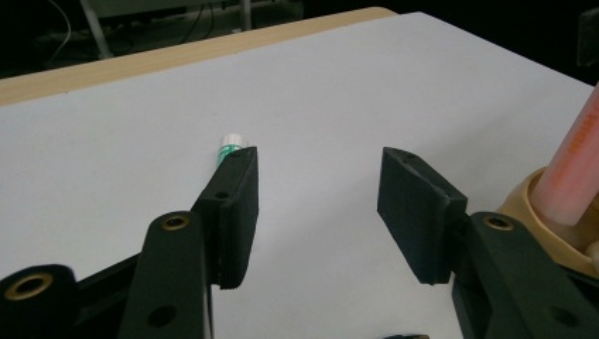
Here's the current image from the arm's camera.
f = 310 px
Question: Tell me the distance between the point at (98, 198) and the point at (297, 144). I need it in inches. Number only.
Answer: 6.7

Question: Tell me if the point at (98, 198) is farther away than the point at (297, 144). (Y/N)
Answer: N.

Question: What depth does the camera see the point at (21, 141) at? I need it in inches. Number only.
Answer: 10.4

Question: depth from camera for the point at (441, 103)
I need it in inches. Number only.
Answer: 14.4

